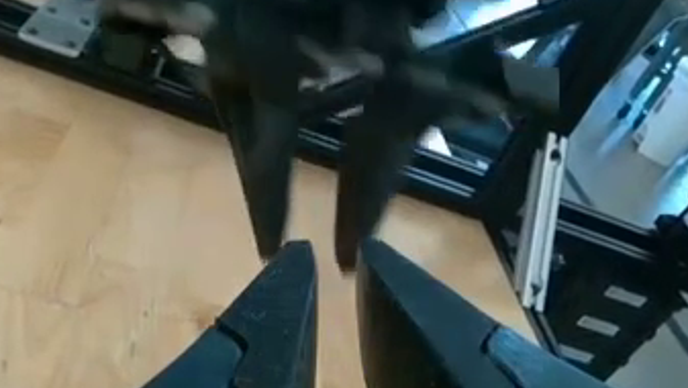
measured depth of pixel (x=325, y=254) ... 48.5 centimetres.
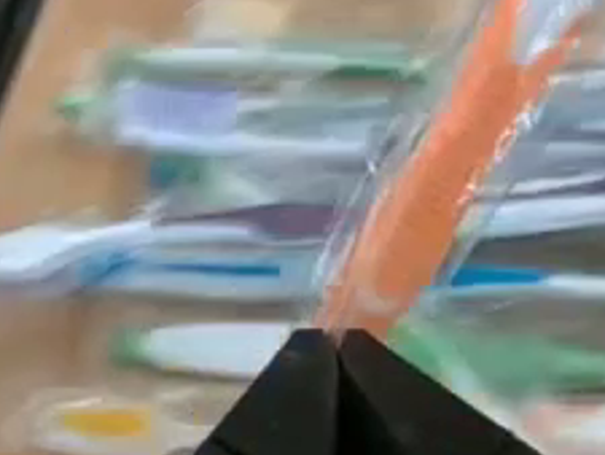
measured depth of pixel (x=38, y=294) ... 23.2 centimetres.
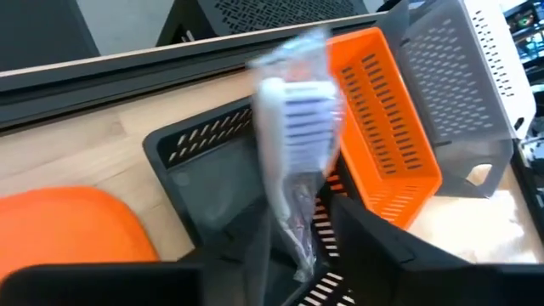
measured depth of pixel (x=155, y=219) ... 16.2 centimetres.
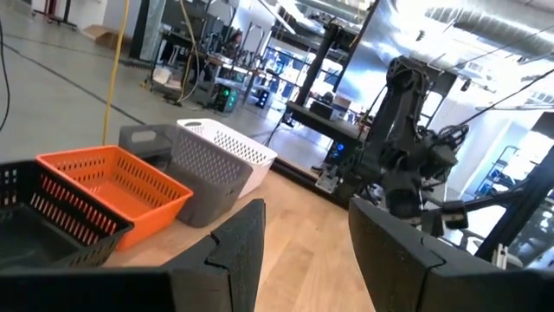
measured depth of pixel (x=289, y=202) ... 64.5 centimetres.
